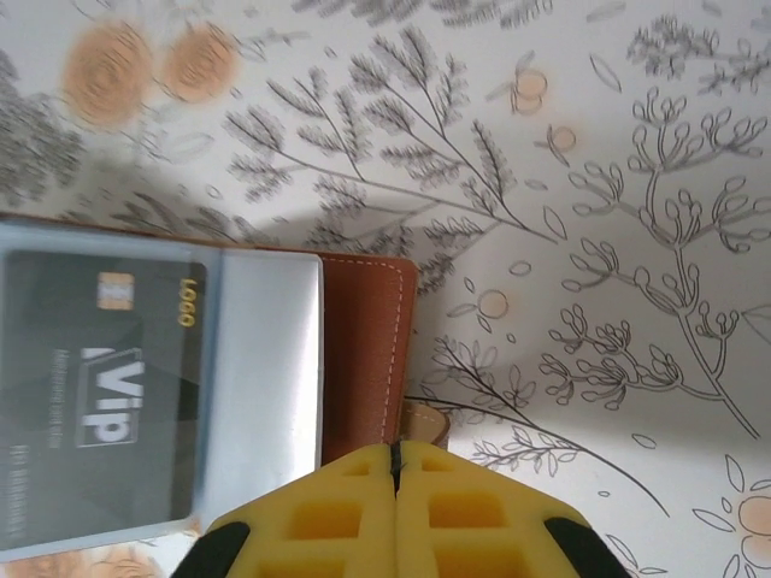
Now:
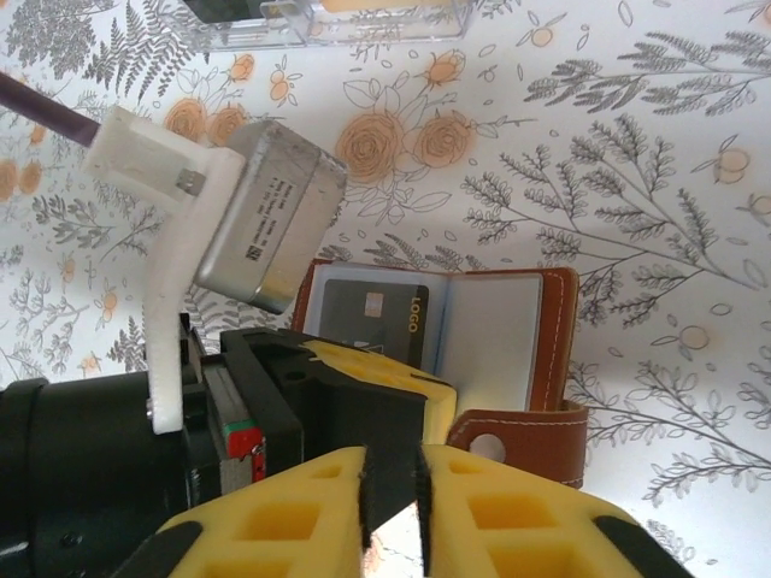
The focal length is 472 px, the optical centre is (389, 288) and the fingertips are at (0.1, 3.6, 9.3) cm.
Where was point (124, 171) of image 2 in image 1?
out of view
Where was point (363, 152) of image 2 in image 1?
[99, 82]
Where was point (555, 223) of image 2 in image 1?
[336, 170]
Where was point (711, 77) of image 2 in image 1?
out of view
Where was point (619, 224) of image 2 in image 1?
[409, 168]
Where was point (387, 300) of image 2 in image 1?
[140, 284]
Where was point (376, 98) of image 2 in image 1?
[110, 5]
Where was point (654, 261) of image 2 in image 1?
[449, 214]
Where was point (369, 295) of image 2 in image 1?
[104, 277]
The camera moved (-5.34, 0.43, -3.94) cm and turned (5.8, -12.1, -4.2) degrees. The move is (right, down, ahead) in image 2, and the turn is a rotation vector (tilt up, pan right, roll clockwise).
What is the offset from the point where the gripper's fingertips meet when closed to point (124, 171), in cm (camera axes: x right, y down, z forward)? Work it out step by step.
In image 1: out of view, so can't triangulate
Depth ≈ 10.1 cm
Right of the camera = (x - centre x) · depth / focal length = (124 - 389) · 10.1 / 472 = -5.7 cm
Down from the camera = (y - centre y) · depth / focal length = (171 - 288) · 10.1 / 472 = -2.5 cm
From the fingertips = (right, down, depth) - fingertips = (-5.7, -2.5, 10.1) - (0.1, 3.6, 9.3) = (-5.8, -6.1, 0.8) cm
Between the fingers? no
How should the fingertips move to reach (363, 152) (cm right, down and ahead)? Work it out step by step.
In image 1: (99, 82)
Lens distortion: small
Corrected for the turn = (99, 82) rotated by (-5.8, 12.1, 4.2) degrees = (242, 138)
Disparity in x = 242 - 363 = -121 px
Pixels from centre = 242 - 389 = -147 px
Depth = (focal length · move right - pixels from centre · move ahead) / disparity = (472 · (-5.34) - (-147) · (-3.94)) / (-121) = (-2520.48 - 579.18) / (-121) = -3099.66 / (-121) = 25.6 cm
Right of the camera = (x - centre x) · depth / focal length = (363 - 389) · 25.6 / 472 = -1.4 cm
Down from the camera = (y - centre y) · depth / focal length = (152 - 288) · 25.6 / 472 = -7.4 cm
From the fingertips = (right, down, depth) - fingertips = (-1.4, -7.4, 25.6) - (0.1, 3.6, 9.3) = (-1.5, -11.0, 16.3) cm
Between the fingers? no
